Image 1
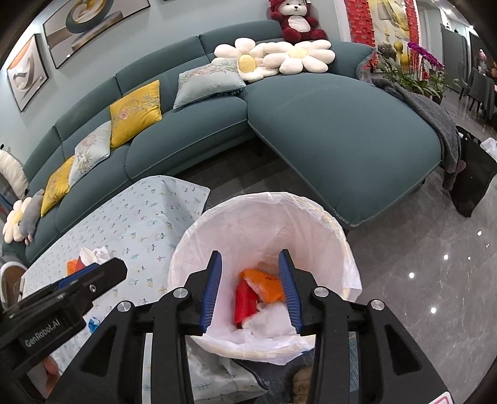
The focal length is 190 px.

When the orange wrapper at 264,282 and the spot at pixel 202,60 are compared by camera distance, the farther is the spot at pixel 202,60.
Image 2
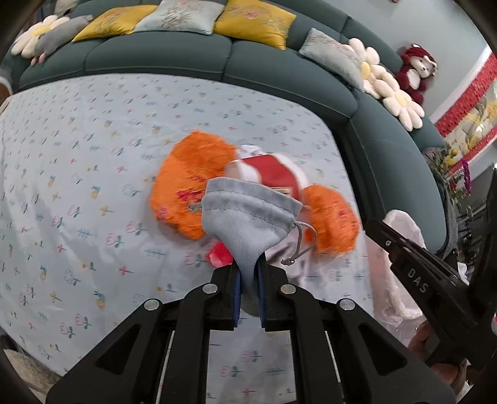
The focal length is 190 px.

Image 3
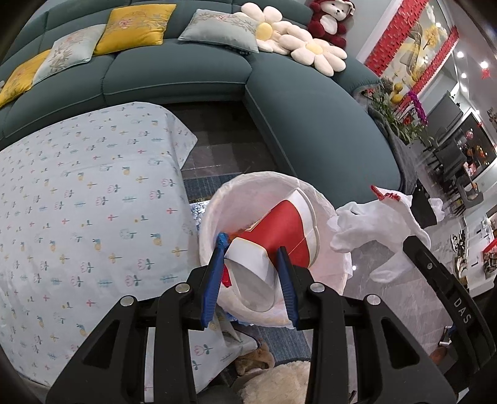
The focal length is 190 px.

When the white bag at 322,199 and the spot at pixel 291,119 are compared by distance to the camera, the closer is the white bag at 322,199.
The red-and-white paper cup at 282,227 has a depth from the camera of 13 cm.
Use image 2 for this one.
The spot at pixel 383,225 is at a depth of 15 cm.
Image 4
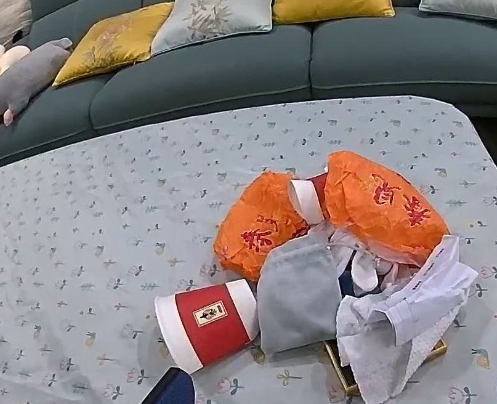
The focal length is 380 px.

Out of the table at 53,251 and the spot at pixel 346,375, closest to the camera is the spot at pixel 346,375.
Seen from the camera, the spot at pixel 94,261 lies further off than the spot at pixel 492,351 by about 21 cm.
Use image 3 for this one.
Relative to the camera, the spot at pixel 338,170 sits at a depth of 52 cm.
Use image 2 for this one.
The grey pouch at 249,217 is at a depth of 11 cm.
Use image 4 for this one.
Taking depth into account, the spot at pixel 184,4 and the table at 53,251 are 105 cm apart.
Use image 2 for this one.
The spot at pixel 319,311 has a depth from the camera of 6 cm.
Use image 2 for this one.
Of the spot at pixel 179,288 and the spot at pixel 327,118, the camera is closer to the spot at pixel 179,288.
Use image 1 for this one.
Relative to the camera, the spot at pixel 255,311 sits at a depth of 34 cm.
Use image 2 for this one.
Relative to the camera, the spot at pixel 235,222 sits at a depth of 11 cm.
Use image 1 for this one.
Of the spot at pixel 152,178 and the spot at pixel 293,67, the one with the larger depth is the spot at pixel 293,67.
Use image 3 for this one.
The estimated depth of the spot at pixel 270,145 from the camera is 75 cm.
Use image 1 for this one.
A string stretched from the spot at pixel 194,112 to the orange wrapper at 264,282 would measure 88 cm.
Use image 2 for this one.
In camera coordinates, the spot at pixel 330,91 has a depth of 75 cm.
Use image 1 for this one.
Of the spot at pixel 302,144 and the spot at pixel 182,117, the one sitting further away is the spot at pixel 182,117.
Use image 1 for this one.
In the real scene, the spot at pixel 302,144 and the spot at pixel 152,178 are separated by 44 cm, point to point.
